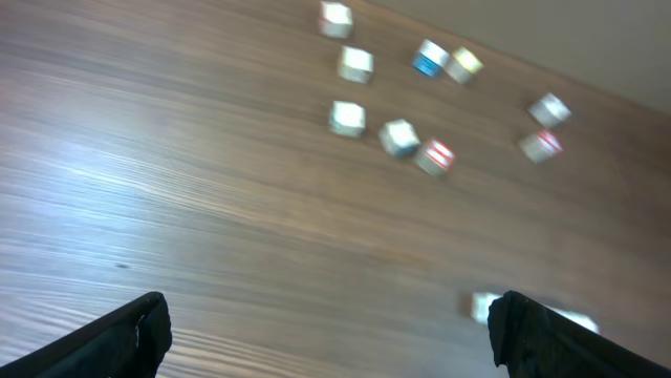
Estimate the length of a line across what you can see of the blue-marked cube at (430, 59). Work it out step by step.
Physical size: about 4.1 cm
Edges: (423, 71), (438, 46)
Size in pixels = sqrt((438 - 423)^2 + (71 - 46)^2) = 29 px
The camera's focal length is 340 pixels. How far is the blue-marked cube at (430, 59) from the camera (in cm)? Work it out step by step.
Distance = focal length * physical size / size in pixels = 340 * 4.1 / 29 = 48.1 cm
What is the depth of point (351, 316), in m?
0.380
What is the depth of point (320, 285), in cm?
38.2
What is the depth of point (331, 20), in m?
0.465
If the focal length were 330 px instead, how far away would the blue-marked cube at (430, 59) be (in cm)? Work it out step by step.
Distance = focal length * physical size / size in pixels = 330 * 4.1 / 29 = 46.7 cm
